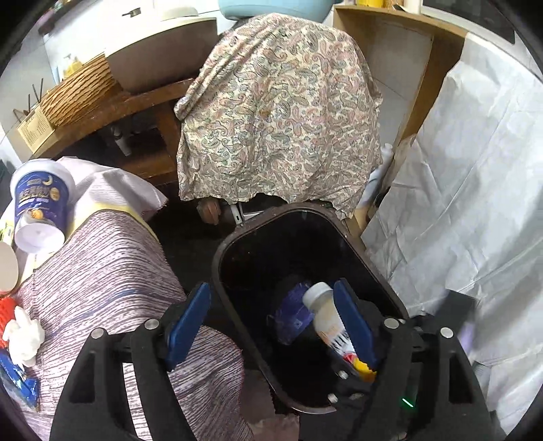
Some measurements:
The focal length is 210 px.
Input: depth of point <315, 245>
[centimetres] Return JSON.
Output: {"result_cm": 39.0}
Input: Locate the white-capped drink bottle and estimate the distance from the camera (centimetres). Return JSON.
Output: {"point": [322, 305], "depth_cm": 21.3}
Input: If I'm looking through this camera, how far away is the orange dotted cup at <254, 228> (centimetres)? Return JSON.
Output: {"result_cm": null}
